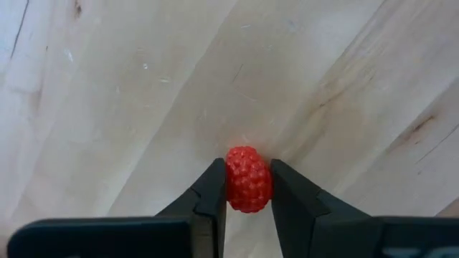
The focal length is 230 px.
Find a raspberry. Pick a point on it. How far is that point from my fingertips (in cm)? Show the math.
Where the fingertips would meet: at (252, 171), depth ≈ 11.0 cm
Raspberry: at (249, 185), depth ≈ 9.2 cm
Ahead = object depth − fingertip depth = 9.2 − 11.0 = -1.8 cm
Right of the fingertips ≈ -0.3 cm
Down from the fingertips ≈ 0.2 cm
Distance = √(ahead² + right² + down²) = √((-1.8)² + (-0.3)² + 0.2²) = 1.8 cm
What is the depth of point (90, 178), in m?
0.114
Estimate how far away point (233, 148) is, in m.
0.104
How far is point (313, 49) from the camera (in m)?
0.093
